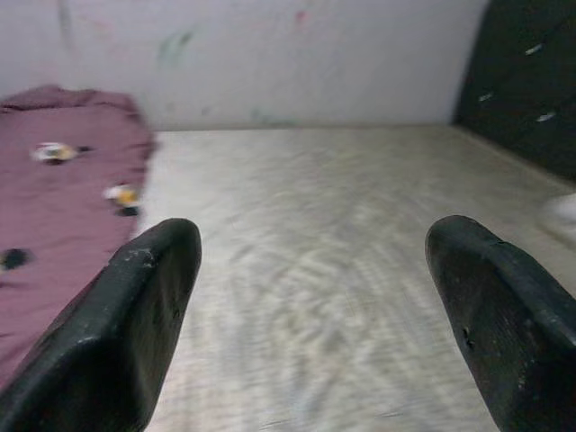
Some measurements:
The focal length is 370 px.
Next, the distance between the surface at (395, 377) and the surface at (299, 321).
6 inches

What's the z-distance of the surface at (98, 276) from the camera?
3 inches

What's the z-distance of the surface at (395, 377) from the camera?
20 inches

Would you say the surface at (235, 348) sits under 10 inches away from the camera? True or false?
False

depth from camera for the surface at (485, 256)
3 inches

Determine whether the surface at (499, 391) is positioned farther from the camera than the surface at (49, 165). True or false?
False

